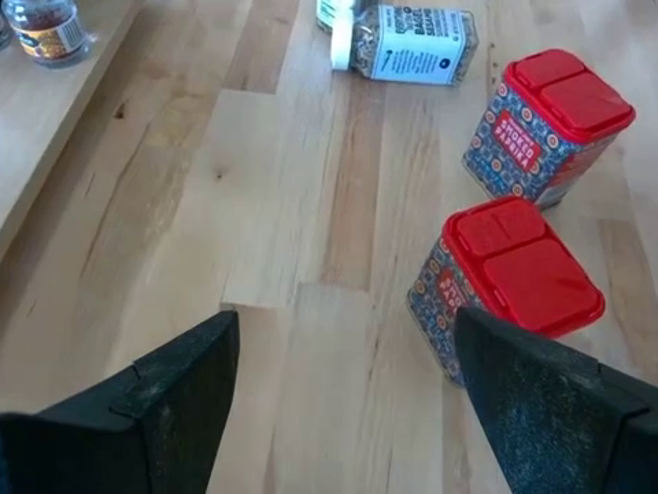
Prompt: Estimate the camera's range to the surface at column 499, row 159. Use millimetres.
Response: 299 mm.

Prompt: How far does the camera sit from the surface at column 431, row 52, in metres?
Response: 0.344 m.

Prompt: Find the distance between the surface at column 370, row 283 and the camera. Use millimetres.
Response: 278 mm.

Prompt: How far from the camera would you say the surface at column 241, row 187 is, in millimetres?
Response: 307 mm.

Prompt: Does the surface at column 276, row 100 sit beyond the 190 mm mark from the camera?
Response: Yes.

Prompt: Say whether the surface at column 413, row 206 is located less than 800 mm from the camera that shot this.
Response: Yes.

